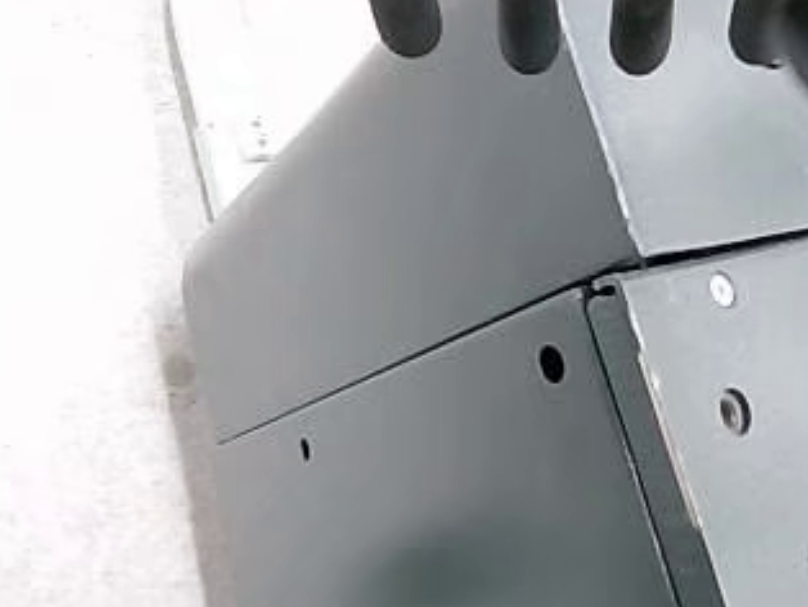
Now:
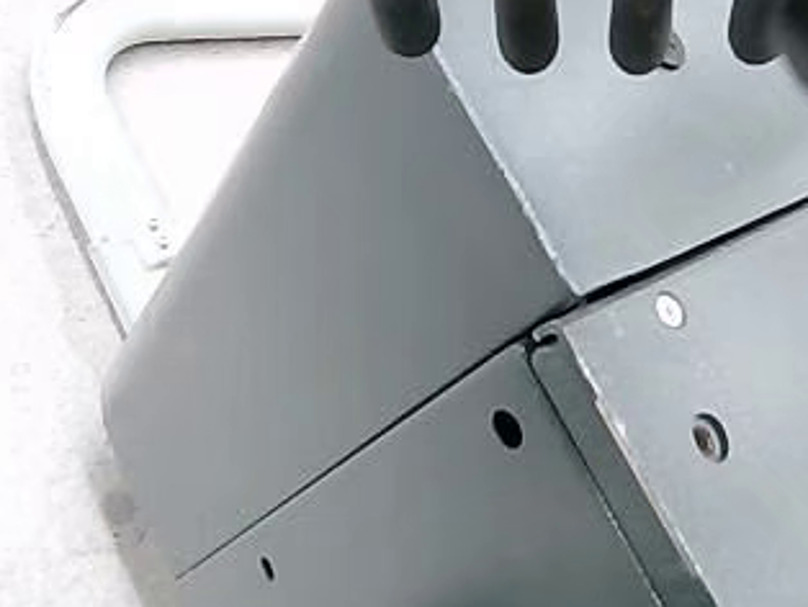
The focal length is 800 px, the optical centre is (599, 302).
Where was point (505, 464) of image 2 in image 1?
[543, 395]
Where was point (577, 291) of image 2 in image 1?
[642, 253]
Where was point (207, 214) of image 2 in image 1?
[316, 118]
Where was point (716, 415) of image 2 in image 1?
[744, 393]
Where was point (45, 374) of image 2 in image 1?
[136, 237]
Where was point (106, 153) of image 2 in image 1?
[228, 44]
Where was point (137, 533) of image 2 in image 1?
[190, 397]
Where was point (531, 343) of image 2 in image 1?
[590, 290]
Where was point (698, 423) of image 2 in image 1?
[726, 396]
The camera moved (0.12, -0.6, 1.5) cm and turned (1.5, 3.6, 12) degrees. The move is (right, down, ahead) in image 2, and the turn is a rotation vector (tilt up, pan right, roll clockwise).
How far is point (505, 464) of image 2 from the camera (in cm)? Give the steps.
Match in image 1: (543, 395)
Lens distortion: small
Corrected for the turn = (543, 395) rotated by (-1.5, -3.6, -12) degrees = (515, 432)
Parallax in y = 432 − 464 = -32 px
Pixels from centre = 432 − 302 = 130 px
Depth = (focal length × move down − pixels from centre × move ahead) / parallax = (800 × (-0.6) − 130 × 1.5) / (-32) = (-480 − 195) / (-32) = -675 / (-32) = 21.1 cm
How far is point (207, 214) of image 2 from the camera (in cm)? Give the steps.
Match in image 1: (316, 118)
Lens distortion: small
Corrected for the turn = (316, 118) rotated by (-1.5, -3.6, -12) degrees = (229, 205)
Parallax in x = 229 − 207 = 22 px
Pixels from centre = 229 − 599 = -370 px
Depth = (focal length × move right − pixels from centre × move ahead) / parallax = (800 × 0.12 − (-370) × 1.5) / 22 = (96 − (-555)) / 22 = 651 / 22 = 29.6 cm
